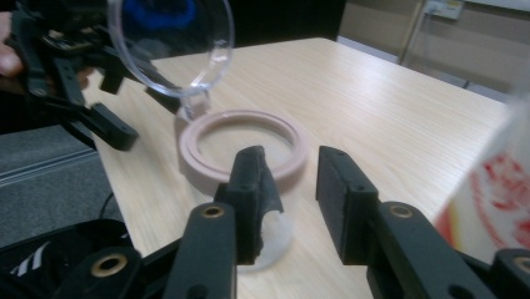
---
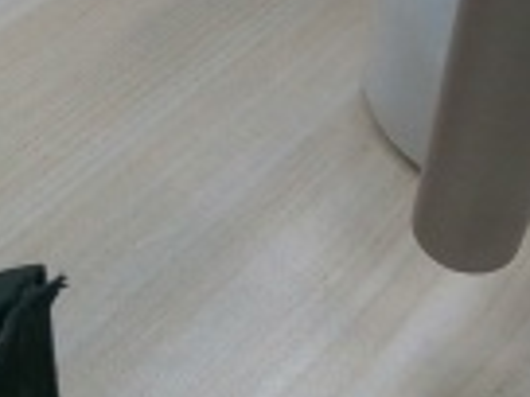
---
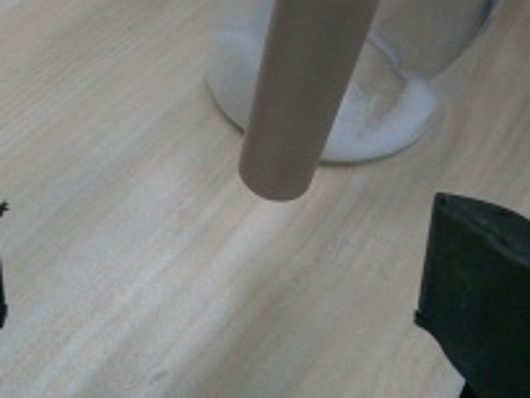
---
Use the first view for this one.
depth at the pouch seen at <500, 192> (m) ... 0.13
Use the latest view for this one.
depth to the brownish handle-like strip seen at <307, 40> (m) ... 0.11
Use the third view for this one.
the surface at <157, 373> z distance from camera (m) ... 0.13
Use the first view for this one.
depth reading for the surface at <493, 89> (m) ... 1.64
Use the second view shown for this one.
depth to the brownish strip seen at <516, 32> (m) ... 0.11
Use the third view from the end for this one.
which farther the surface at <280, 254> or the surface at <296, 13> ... surface at <296, 13>
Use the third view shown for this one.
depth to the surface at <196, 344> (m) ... 0.14
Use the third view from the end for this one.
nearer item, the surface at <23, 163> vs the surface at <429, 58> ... surface at <23, 163>
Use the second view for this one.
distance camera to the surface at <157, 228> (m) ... 0.17
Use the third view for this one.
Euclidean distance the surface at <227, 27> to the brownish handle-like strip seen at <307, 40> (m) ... 0.06
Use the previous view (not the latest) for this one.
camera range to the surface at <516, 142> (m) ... 0.12
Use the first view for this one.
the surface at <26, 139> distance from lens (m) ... 1.29
